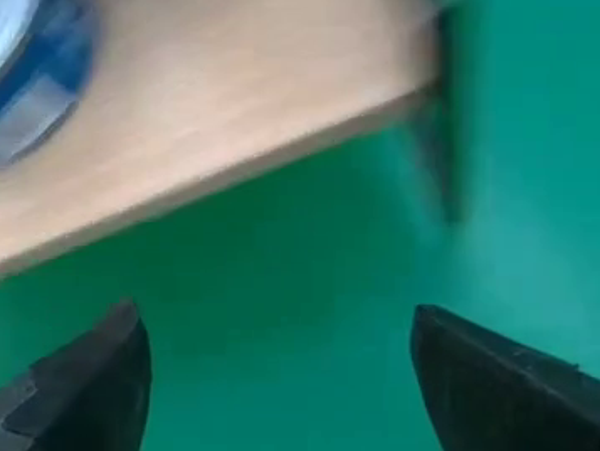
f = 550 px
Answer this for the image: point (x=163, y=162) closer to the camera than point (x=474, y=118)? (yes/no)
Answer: Yes
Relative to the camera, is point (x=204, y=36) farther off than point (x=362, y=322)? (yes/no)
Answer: No
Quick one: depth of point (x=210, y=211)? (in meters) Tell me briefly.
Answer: The distance from the camera to point (x=210, y=211) is 0.322 meters.
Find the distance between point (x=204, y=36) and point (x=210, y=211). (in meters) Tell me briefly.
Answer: Measured point to point, point (x=204, y=36) and point (x=210, y=211) are 0.161 meters apart.
